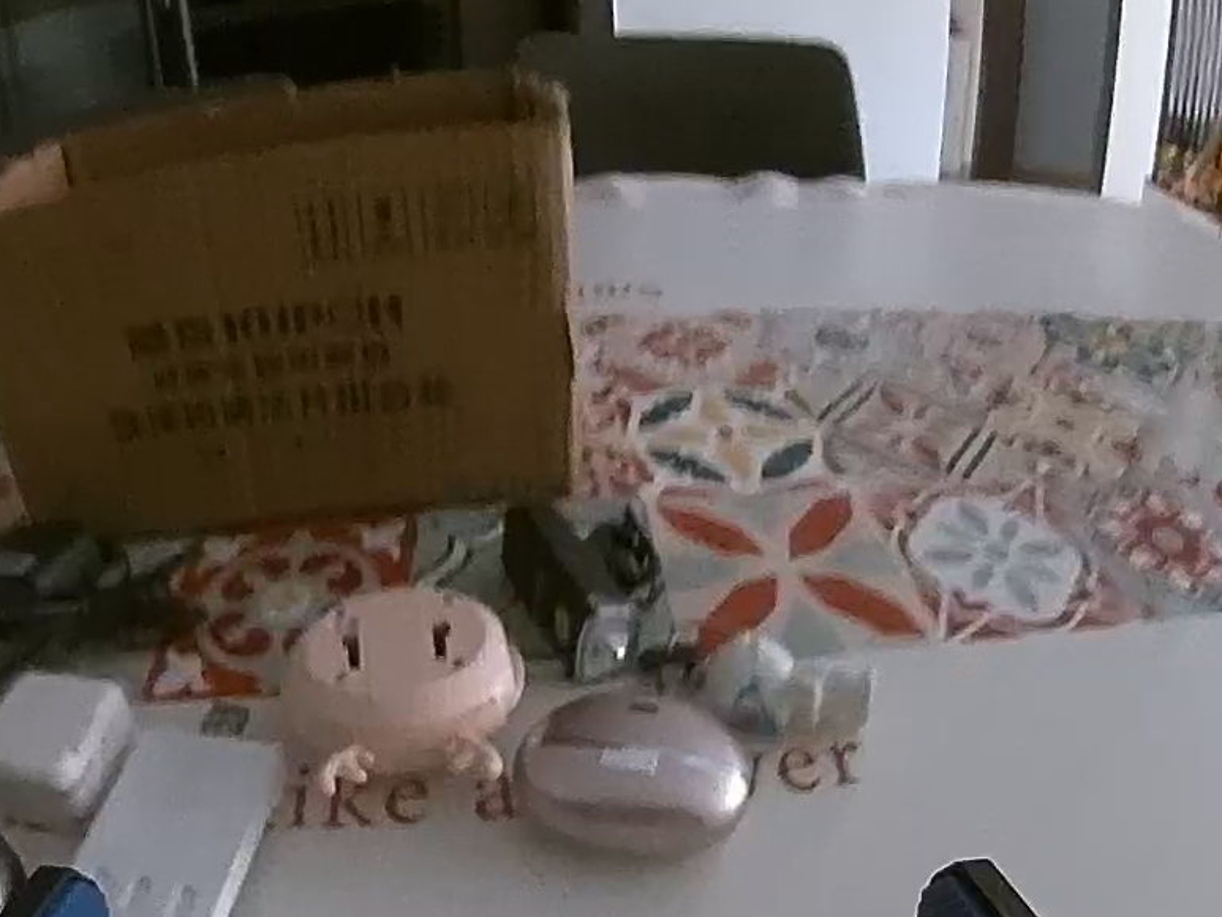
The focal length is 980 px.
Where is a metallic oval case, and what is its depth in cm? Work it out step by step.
Location: (631, 773)
Opposite edges: (514, 753), (753, 785)
Apparent size = sqrt((753 - 514)**2 + (785 - 753)**2) = 241 px
Physical size ~ 6.4 cm
Distance = focal length * physical size / apparent size = 980 * 6.4 / 241 = 26.0 cm
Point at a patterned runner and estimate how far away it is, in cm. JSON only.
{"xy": [1050, 470], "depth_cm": 39.6}
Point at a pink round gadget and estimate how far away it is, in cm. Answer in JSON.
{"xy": [405, 683], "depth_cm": 26.4}
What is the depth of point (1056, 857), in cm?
24.2
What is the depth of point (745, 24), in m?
1.38
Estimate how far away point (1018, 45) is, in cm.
298.0
